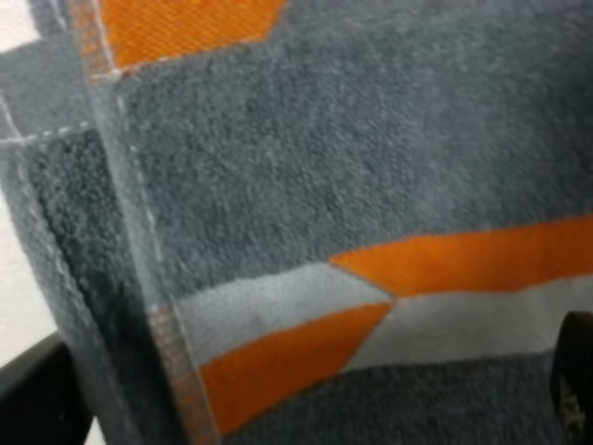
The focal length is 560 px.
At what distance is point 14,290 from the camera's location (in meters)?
0.150

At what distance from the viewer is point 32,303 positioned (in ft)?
0.498

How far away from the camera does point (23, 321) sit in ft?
0.500
